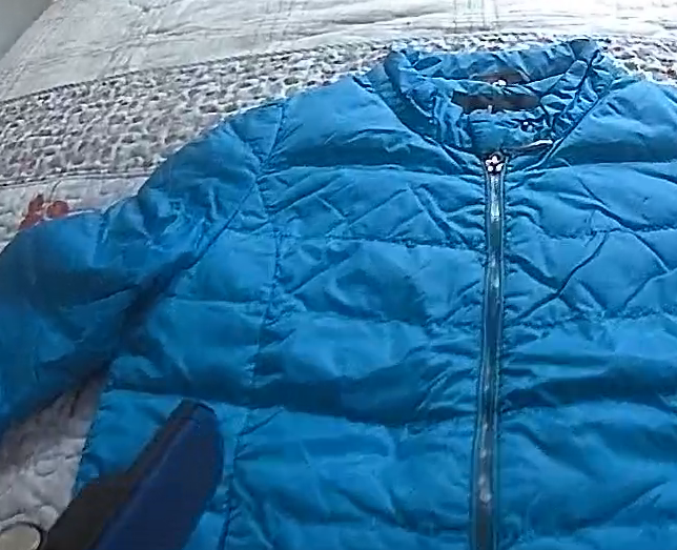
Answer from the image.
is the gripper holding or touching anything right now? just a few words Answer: doesn't look like it's holding anything
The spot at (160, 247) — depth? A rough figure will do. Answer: 41 cm
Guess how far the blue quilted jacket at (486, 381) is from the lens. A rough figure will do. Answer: 32 cm
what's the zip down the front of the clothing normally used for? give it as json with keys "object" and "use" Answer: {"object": "zip", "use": "opening and closing the front of the garment"}
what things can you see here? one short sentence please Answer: there's a blue puffy jacket with a front zip lying on a patterned bedspread, plus part of a dark blue and black gripper at the lower left.
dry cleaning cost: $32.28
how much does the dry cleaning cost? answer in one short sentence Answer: the dry cleaning costs $32.28.
